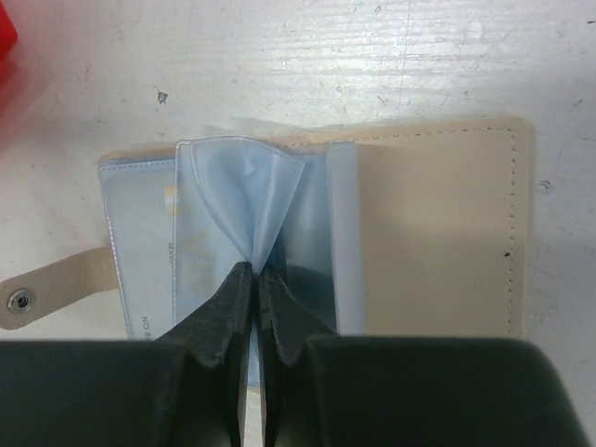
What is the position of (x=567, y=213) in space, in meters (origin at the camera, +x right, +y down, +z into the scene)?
(0.072, -0.003, 0.114)

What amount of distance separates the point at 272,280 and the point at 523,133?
3.17 inches

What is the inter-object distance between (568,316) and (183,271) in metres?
0.127

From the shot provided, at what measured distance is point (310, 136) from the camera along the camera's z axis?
0.447 feet

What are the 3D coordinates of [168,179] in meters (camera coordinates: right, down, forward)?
(-0.050, -0.017, 0.153)

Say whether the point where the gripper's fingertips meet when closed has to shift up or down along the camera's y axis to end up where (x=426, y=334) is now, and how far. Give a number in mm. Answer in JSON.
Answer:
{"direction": "down", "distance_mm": 20}

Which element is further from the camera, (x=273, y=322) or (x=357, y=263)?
(x=357, y=263)

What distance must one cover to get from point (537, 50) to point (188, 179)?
0.371ft

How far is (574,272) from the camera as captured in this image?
117 mm

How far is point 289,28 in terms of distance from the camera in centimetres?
13.0

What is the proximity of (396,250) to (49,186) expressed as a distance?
170 millimetres

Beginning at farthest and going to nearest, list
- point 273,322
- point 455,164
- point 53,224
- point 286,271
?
point 53,224, point 286,271, point 455,164, point 273,322

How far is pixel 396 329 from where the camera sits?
14.0 cm

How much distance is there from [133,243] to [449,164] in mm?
121

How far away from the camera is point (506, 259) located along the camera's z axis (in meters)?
0.123

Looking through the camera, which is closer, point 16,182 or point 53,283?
point 53,283

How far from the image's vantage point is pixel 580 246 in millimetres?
115

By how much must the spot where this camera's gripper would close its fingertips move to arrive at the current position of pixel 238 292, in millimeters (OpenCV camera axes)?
(0, 1, -39)

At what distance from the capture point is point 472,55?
0.373 ft

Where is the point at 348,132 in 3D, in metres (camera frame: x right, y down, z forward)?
(0.016, -0.029, 0.131)

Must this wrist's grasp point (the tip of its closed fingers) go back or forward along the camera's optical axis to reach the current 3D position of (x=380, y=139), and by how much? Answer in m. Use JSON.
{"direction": "back", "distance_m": 0.020}

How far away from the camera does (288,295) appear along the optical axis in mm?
110

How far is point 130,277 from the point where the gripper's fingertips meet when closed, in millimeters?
57

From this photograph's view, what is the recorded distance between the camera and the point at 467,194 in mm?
123

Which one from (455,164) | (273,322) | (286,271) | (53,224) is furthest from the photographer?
(53,224)

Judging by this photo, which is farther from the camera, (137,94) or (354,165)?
(137,94)

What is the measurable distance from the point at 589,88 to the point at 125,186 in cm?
15.2
